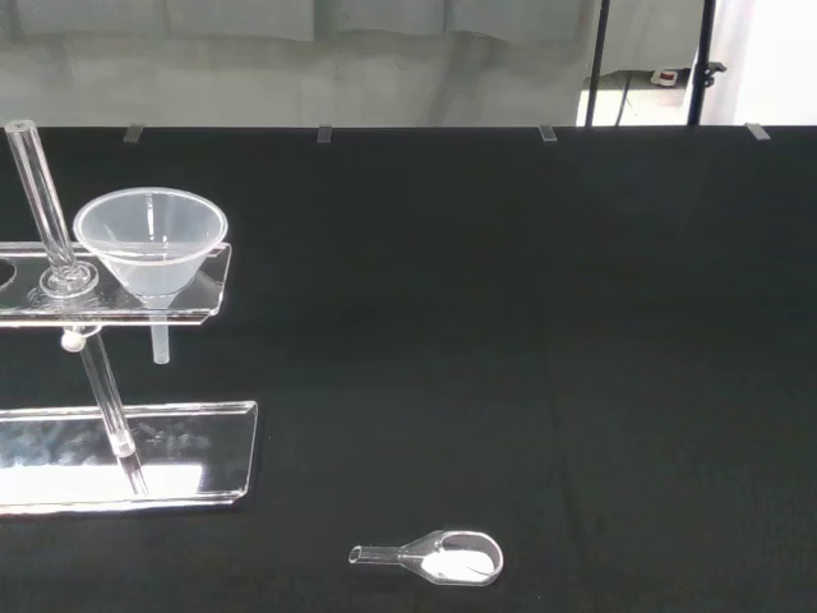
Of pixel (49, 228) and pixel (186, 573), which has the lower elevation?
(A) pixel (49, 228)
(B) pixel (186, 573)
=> B
